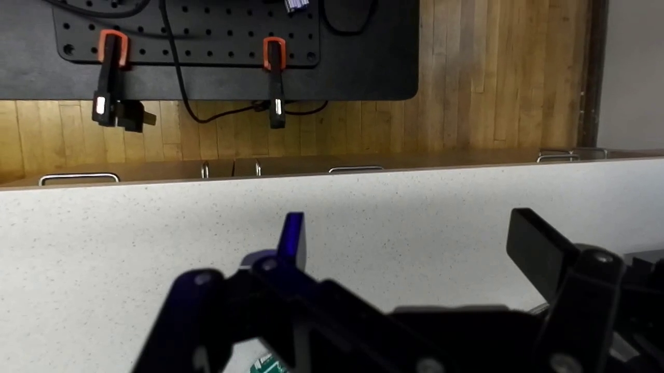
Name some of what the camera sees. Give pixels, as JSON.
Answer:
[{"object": "green packet", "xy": [266, 364]}]

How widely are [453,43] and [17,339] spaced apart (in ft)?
4.70

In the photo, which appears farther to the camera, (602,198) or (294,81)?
(602,198)

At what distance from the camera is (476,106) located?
4.741 ft

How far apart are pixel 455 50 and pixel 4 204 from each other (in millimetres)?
1373

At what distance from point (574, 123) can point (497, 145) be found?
14.35 inches

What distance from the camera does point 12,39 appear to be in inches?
16.32

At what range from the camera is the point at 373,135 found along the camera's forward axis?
1359 millimetres

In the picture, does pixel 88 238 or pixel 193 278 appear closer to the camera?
pixel 193 278

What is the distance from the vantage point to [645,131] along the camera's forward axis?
1.32 m

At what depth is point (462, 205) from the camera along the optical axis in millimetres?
588

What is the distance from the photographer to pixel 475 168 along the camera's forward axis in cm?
58.5

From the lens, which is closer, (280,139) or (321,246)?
(321,246)

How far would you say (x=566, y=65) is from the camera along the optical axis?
59.61 inches

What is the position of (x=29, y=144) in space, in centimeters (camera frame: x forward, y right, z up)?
(114.1, -91.6, 12.8)

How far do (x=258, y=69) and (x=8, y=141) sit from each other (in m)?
1.08

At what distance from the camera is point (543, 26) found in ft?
4.84

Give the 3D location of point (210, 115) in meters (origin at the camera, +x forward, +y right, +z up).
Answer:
(1.233, -0.403, 0.233)
